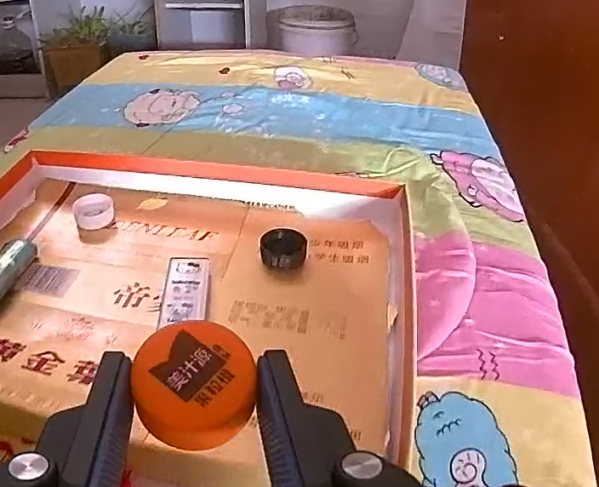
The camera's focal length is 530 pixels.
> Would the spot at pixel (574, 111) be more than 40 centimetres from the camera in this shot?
Yes
